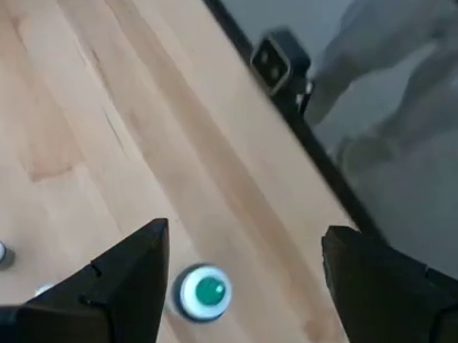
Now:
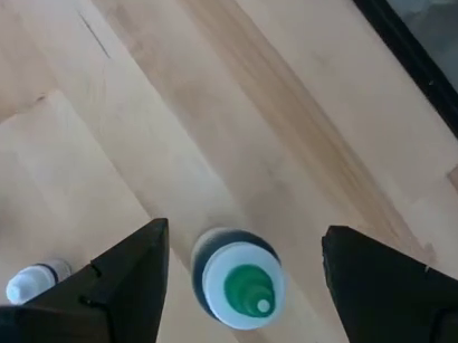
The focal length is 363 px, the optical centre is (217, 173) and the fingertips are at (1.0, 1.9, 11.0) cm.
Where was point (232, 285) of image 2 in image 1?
[200, 291]
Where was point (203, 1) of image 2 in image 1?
[192, 118]
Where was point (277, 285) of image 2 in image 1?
[226, 296]
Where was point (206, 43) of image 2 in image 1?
[191, 146]
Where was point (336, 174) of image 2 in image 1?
[274, 246]
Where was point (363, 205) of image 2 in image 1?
[292, 270]
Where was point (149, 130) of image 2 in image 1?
[144, 200]
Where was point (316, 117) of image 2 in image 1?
[263, 206]
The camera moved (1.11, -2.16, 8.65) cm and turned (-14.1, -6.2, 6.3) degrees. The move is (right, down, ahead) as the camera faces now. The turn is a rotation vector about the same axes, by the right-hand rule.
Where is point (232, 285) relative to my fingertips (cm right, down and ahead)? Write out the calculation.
In image 1: (200, 291)
Lens distortion: small
Corrected for the turn = (200, 291) rotated by (14.1, 6.2, -6.3) degrees = (247, 197)
Disparity in y = 197 - 285 = -88 px
Pixels from centre = 197 - 173 = 24 px
Depth = (focal length * move down - pixels from centre * move ahead) / disparity = (363 * (-2.16) - 24 * 8.65) / (-88) = (-784.08 - 207.6) / (-88) = -991.68 / (-88) = 11.3 cm
Right of the camera = (x - centre x) * depth / focal length = (232 - 217) * 11.3 / 363 = 0.5 cm
Down from the camera = (y - centre y) * depth / focal length = (285 - 173) * 11.3 / 363 = 3.5 cm
From the fingertips = (right, down, depth) - fingertips = (0.5, 3.5, 11.3) - (1.0, 1.9, 11.0) = (-0.5, 1.6, 0.3) cm
Between the fingers? maybe
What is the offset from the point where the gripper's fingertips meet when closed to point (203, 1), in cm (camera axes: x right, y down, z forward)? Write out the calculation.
In image 1: (192, 118)
Lens distortion: small, but the parallax is too slight for a reliable depth
Depth by eye ≈ 22.7 cm
Right of the camera = (x - centre x) * depth / focal length = (203 - 217) * 22.7 / 363 = -0.9 cm
Down from the camera = (y - centre y) * depth / focal length = (1 - 173) * 22.7 / 363 = -10.8 cm
From the fingertips = (right, down, depth) - fingertips = (-0.9, -10.8, 22.7) - (1.0, 1.9, 11.0) = (-1.9, -12.7, 11.7) cm
Between the fingers? no
